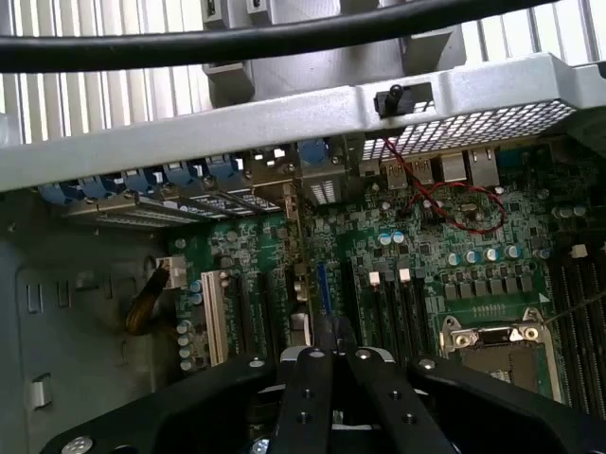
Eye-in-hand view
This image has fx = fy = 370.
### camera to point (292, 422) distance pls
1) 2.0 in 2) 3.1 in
2

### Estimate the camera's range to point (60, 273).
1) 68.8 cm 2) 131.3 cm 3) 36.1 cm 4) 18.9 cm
4

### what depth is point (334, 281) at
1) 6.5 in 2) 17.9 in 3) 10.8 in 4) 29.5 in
3

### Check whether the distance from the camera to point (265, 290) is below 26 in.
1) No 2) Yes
2

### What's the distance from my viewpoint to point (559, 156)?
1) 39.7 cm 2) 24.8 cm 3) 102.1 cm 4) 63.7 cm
2

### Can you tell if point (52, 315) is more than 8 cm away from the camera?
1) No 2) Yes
2

